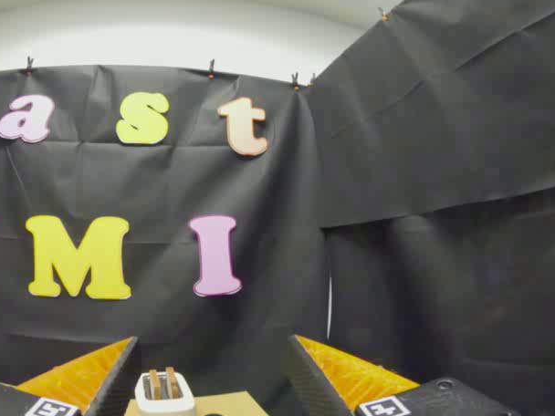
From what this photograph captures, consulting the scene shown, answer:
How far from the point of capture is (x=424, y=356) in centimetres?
63.4

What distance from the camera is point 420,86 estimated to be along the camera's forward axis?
73.9 centimetres

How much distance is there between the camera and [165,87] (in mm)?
1079

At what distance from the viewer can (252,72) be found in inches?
50.82

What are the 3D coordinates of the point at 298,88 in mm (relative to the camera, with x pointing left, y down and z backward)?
(-131, -669, -1345)

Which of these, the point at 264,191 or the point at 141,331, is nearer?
the point at 141,331

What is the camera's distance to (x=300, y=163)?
1184mm

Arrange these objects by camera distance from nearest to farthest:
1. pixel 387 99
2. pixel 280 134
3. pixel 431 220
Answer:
pixel 431 220 < pixel 387 99 < pixel 280 134

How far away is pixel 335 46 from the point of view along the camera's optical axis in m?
1.628

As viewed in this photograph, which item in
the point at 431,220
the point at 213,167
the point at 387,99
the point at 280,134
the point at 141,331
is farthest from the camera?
the point at 280,134

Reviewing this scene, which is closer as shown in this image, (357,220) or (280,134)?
(357,220)

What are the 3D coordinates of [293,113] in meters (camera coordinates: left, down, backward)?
(-0.085, -0.478, -1.251)

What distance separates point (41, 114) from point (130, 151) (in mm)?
435

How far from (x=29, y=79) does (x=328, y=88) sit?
4.312 ft

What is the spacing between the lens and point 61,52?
2.927 ft

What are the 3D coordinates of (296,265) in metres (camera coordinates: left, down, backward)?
(-0.073, 0.239, -1.051)

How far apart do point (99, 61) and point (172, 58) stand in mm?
347

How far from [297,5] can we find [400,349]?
2.268 metres

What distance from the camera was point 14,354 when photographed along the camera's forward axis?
53.8 cm

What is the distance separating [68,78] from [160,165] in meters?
0.638

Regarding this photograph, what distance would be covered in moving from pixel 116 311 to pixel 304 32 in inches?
78.52

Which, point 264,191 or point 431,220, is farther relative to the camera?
point 264,191

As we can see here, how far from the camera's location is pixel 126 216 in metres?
0.887
